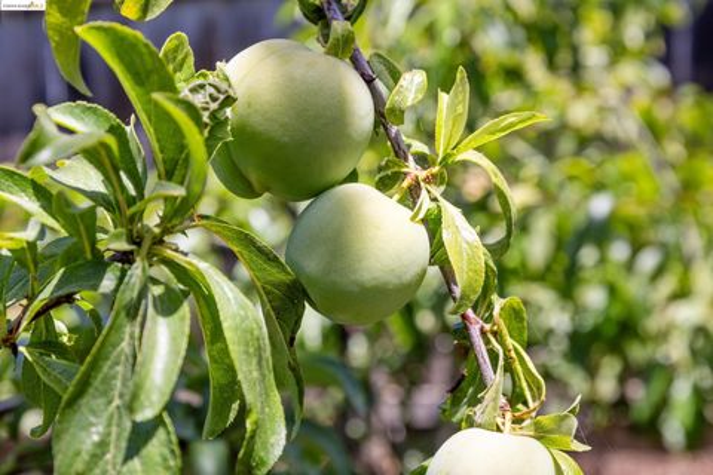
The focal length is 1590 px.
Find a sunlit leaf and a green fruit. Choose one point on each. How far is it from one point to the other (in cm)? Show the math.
Sunlit leaf: at (462, 254), depth ≈ 49.7 cm
Green fruit: at (294, 120), depth ≈ 48.4 cm
Gap in the image plane ≈ 6.6 cm
Depth gap = 49.7 - 48.4 = 1.3 cm
Distance = √(gap in the image plane² + depth gap²) = √(6.6² + 1.3²) = 6.7 cm
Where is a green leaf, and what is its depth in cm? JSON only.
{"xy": [272, 305], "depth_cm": 49.4}
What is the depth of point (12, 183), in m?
0.49
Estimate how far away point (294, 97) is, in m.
0.49
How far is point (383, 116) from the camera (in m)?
0.53
